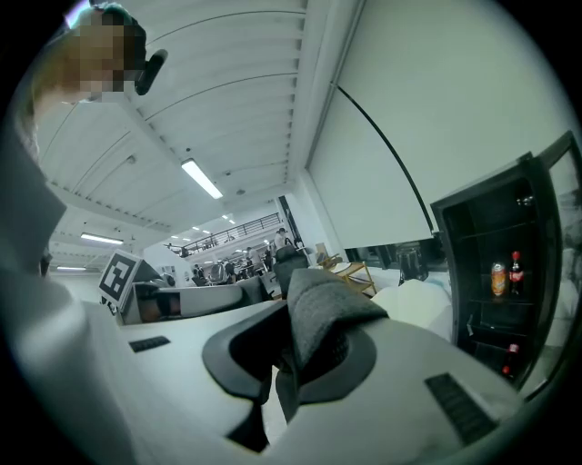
From where this photo was taken, how far away is the surface at (313, 157) (metres)?
around 2.30 metres
Depth estimate for the surface at (390, 201), please. Give it in metres.
around 1.13 metres
Between the surface at (215, 232) and the surface at (166, 216), which is nearer the lens?
the surface at (166, 216)
Check whether the distance from the camera to the surface at (224, 205) is below 4.6 metres.
yep
distance camera the surface at (285, 260)
Give it in metres.
around 1.92 metres
What's the range from the camera to the surface at (197, 202) (metres)?
around 2.84 metres
The surface at (313, 157) and the surface at (390, 201): distance (metres)?
around 1.67 metres
